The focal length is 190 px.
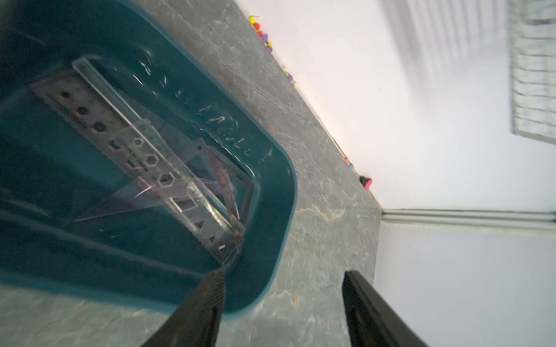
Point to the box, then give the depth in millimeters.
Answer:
[289,186], 238 millimeters

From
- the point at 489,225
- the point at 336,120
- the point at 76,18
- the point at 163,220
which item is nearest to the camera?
the point at 76,18

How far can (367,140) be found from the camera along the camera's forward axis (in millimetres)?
446

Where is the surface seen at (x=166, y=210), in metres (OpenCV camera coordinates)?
(-0.111, 0.036, 0.192)

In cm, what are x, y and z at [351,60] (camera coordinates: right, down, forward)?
(12.2, -17.4, 32.7)

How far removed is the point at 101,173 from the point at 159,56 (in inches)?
4.07

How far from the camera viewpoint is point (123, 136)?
174mm

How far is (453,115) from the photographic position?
343mm

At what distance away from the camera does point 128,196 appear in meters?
0.172

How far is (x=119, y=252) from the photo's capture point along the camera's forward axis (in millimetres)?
163

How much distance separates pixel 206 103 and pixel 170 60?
4.4 cm

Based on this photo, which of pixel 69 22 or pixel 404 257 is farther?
pixel 404 257

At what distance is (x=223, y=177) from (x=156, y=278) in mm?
109

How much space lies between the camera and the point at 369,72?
333 millimetres

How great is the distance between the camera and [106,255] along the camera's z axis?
0.509 feet

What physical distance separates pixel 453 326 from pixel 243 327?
0.484m

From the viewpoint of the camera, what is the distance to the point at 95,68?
0.163 m

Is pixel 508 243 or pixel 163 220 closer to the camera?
pixel 163 220
